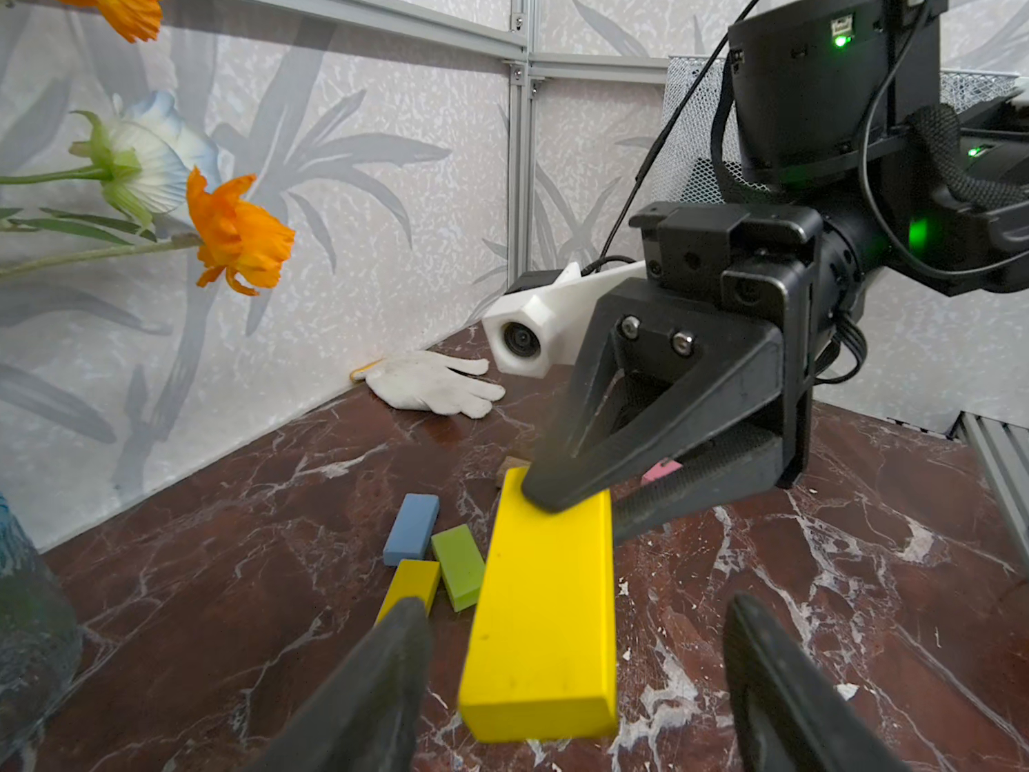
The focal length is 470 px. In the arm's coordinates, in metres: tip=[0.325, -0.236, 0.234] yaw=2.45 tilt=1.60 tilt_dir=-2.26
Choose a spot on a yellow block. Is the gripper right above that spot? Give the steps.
Yellow block: pixel (540, 664)
Spot straight below the gripper: (577, 619)
Gap right in the picture: about -0.008 m
Gap up in the picture: about -0.006 m
Picture right, in the arm's axes = (cos(yaw), sin(yaw)) = (cos(2.45), sin(2.45)) = (-0.770, 0.638)
Picture up, in the arm's axes = (-sin(yaw), cos(yaw)) = (-0.638, -0.770)
Move = gap right * picture right + gap up * picture up = -0.008 * (-0.770, 0.638) + (-0.006) * (-0.638, -0.770) = (0.010, 0.000) m
Target = tip + move = (0.325, -0.236) + (0.010, 0.000) = (0.335, -0.236) m
Length of the move = sqrt(0.010^2 + 0.000^2) = 0.010 m
Lined up (within 0.02 m)? 0.010 < 0.02, so yes
